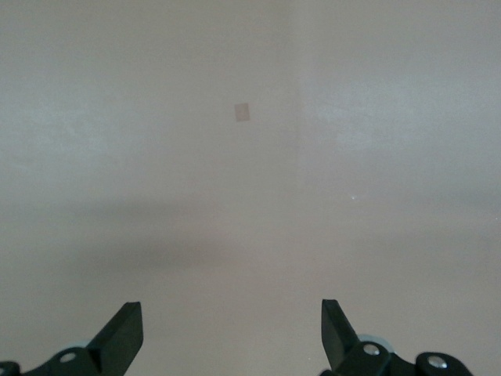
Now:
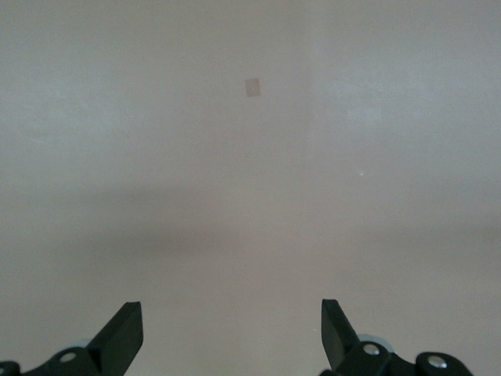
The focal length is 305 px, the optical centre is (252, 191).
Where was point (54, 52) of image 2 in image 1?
[41, 78]
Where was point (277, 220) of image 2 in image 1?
[269, 245]
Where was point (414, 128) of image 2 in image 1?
[404, 151]
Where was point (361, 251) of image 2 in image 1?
[354, 276]
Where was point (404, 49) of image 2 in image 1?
[391, 74]
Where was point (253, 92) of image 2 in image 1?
[242, 116]
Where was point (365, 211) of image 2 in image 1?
[357, 235]
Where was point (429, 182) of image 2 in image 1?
[421, 205]
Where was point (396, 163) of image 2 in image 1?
[387, 186]
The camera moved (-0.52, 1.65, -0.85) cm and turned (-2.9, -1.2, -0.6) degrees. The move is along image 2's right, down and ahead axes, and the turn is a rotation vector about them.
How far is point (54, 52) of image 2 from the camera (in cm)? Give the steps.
Match in image 1: (41, 78)
Lens distortion: small
With the camera's turn undone = (41, 78) rotated by (2.9, 1.2, 0.6) degrees = (47, 60)
Shift in y = 60 - 52 = 8 px, too small to triangulate
Depth ≈ 50.8 cm
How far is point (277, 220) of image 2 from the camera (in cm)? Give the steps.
Match in image 1: (269, 245)
Lens distortion: small
With the camera's turn undone = (269, 245) rotated by (2.9, 1.2, 0.6) degrees = (275, 229)
Shift in y = 229 - 220 = 9 px, too small to triangulate
Depth ≈ 55.8 cm
